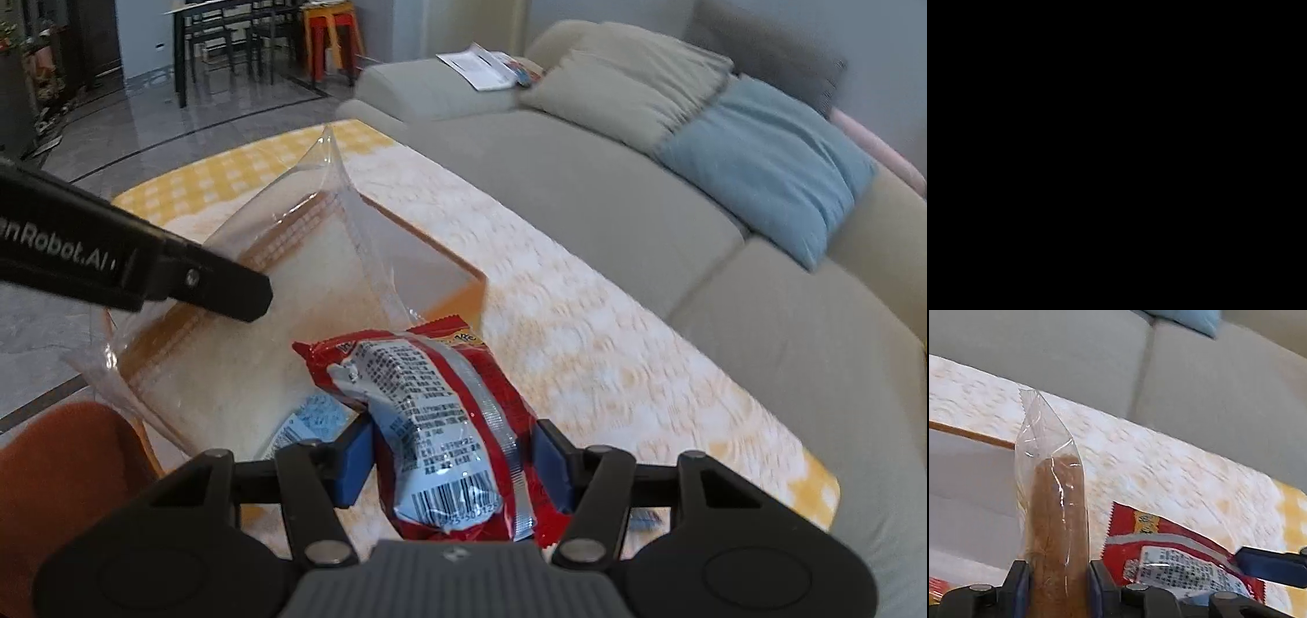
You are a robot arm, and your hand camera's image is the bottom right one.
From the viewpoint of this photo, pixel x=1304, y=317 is 112.0 cm away.
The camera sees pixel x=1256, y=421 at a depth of 77.2 cm.
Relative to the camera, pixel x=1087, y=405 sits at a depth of 66.4 cm.
